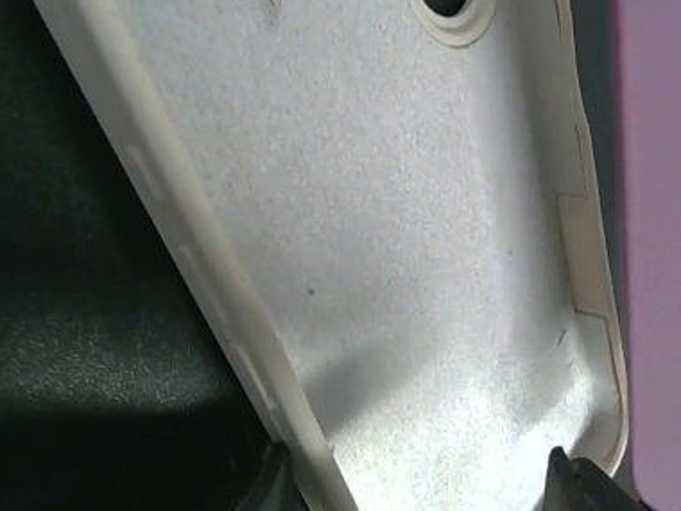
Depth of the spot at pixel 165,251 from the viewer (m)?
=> 0.085 metres.
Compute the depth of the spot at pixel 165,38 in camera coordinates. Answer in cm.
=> 7.6 centimetres.
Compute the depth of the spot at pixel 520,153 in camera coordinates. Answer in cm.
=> 12.8 centimetres.
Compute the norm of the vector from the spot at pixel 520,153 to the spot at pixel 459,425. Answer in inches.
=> It's about 2.0 inches.
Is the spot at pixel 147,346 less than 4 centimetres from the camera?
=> No.
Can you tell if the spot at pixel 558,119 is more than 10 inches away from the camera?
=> No.
